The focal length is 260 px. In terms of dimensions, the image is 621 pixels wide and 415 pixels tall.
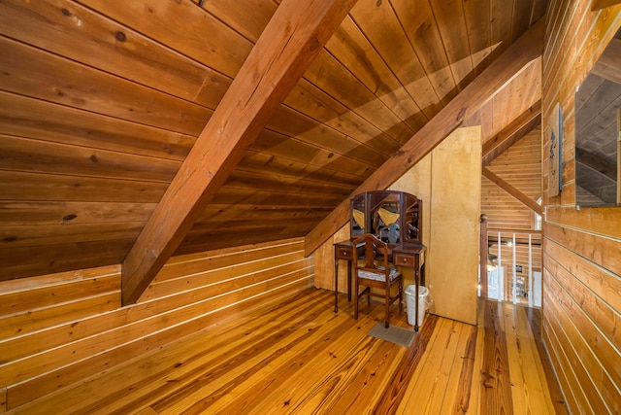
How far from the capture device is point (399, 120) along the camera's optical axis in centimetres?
224

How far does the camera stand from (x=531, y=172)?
5.16 meters

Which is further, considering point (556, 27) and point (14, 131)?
point (556, 27)

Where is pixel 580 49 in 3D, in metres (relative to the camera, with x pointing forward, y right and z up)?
(1.24, 1.28, 0.75)

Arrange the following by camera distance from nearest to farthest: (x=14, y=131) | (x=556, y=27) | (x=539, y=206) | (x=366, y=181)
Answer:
(x=14, y=131) → (x=556, y=27) → (x=366, y=181) → (x=539, y=206)

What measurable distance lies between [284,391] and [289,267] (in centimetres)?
176

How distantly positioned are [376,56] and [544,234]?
1.99 meters

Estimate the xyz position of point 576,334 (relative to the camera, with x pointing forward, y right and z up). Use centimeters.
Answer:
(131, 134, -64)

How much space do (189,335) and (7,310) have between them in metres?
1.20

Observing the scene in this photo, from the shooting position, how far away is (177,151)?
1340mm

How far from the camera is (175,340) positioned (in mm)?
2223

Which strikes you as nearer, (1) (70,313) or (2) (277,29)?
(2) (277,29)

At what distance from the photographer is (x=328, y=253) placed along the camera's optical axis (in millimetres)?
3600

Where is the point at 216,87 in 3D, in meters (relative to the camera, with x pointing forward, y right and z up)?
(1.18, -0.42, 0.54)

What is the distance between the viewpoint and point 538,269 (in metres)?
5.24

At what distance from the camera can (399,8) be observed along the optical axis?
1.29m

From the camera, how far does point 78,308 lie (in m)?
1.70

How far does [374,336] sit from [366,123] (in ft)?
6.04

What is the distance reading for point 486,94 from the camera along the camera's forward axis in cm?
215

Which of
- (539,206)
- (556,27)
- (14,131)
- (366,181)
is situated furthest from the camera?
(539,206)

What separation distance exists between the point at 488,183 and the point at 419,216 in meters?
4.10

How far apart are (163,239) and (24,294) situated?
0.82 metres

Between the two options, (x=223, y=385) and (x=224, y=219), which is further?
(x=224, y=219)
